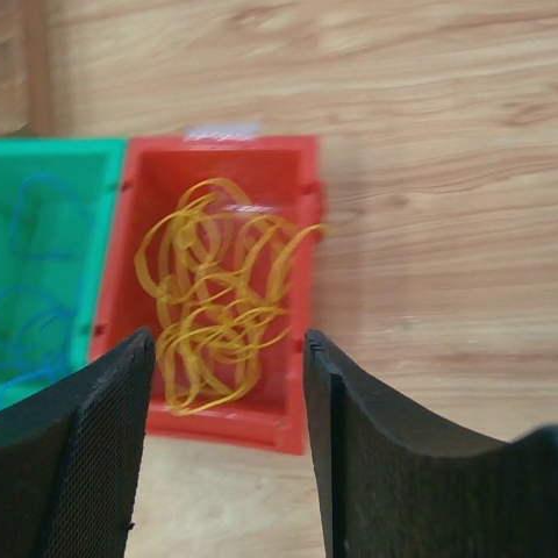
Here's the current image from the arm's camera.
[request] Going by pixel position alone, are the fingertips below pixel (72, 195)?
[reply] yes
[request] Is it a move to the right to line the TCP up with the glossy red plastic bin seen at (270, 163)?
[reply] yes
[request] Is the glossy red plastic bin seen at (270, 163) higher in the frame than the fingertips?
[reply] yes
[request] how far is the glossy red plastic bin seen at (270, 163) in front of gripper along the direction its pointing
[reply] 17.0 centimetres
